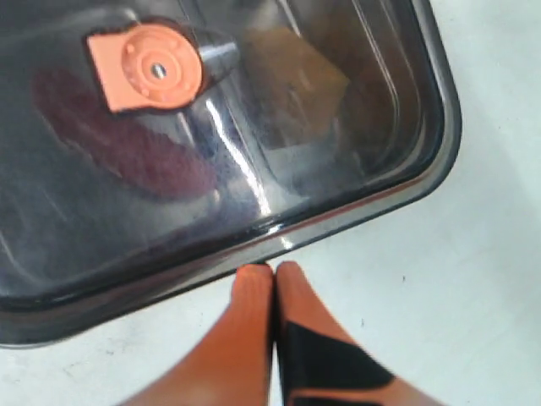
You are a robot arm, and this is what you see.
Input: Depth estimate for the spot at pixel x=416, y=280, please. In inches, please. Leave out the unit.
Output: 10.5
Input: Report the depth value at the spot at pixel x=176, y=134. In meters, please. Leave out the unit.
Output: 0.215
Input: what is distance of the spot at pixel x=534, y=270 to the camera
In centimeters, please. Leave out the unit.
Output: 30.0
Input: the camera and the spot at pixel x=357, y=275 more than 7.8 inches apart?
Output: Yep
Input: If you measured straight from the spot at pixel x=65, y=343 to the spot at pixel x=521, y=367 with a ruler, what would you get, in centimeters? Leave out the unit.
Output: 28.2
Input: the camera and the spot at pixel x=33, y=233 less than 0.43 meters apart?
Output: Yep
